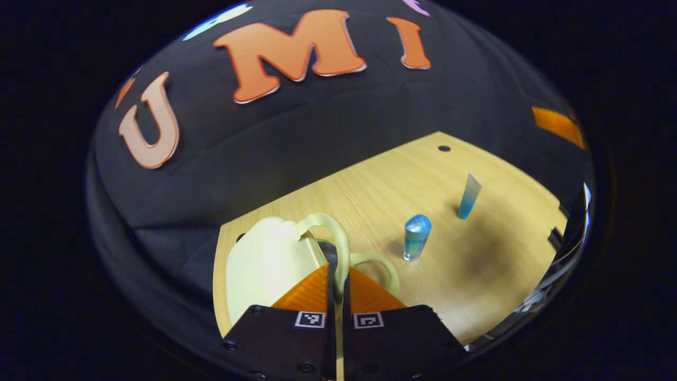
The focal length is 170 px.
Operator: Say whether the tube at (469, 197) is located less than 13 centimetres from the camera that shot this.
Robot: No
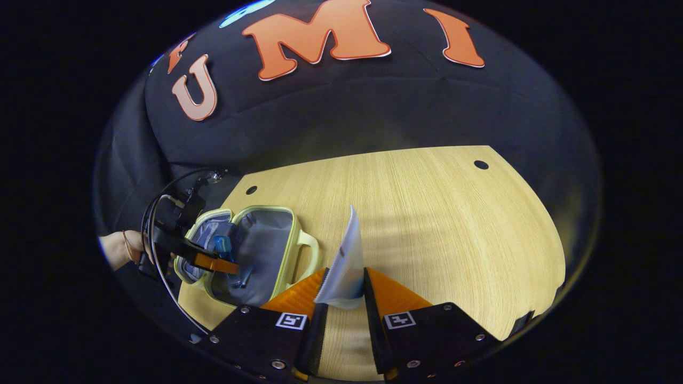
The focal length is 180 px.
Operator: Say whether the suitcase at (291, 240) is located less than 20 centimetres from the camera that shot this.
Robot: No
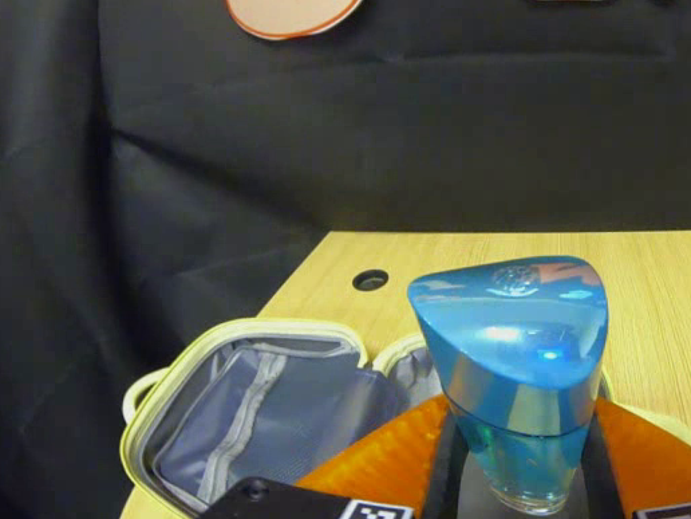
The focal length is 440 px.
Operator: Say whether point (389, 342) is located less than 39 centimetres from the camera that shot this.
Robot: No
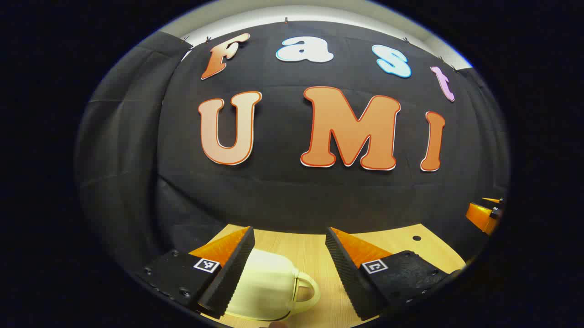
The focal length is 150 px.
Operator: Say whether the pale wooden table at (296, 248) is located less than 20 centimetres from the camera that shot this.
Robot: No
